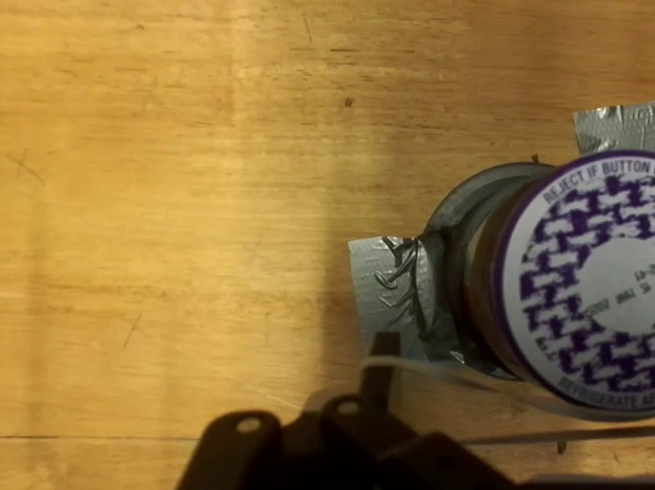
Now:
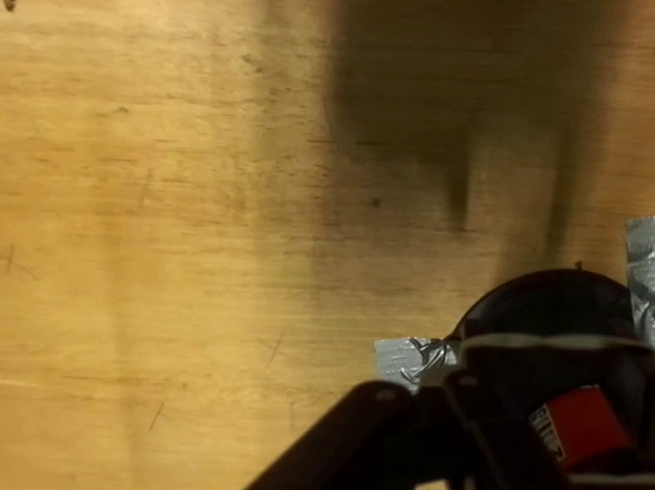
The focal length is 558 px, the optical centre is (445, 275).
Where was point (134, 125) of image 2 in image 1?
[147, 39]
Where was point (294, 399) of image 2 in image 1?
[270, 309]
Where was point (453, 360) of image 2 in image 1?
[425, 262]
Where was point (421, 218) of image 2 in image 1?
[388, 116]
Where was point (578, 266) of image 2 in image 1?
[535, 159]
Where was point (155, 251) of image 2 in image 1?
[151, 151]
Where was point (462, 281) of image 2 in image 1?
[430, 177]
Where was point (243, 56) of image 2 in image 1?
out of view
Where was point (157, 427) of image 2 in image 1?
[132, 344]
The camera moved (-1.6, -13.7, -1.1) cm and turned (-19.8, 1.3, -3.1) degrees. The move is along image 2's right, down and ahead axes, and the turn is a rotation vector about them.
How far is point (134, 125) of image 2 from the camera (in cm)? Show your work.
Same point in image 1: (147, 39)
Lens distortion: small
Without the rotation = (147, 39) rotated by (19.8, -1.3, 3.1) degrees = (72, -270)
Shift in y = -270 - 125 = -395 px
Pixels from centre = -270 - 275 = -545 px
Depth = (focal length * move down - pixels from centre * move ahead) / shift = (558 * (-13.7) - (-545) * (-1.1)) / (-395) = (-7644.6 - 599.5) / (-395) = -8244.1 / (-395) = 20.9 cm
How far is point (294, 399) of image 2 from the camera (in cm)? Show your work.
Same point in image 1: (270, 309)
Lens distortion: small
Without the rotation = (270, 309) rotated by (19.8, -1.3, 3.1) degrees = (252, 101)
Shift in y = 101 - 399 = -298 px
Pixels from centre = 101 - 275 = -174 px
Depth = (focal length * move down - pixels from centre * move ahead) / shift = (558 * (-13.7) - (-174) * (-1.1)) / (-298) = (-7644.6 - 191.4) / (-298) = -7836 / (-298) = 26.3 cm
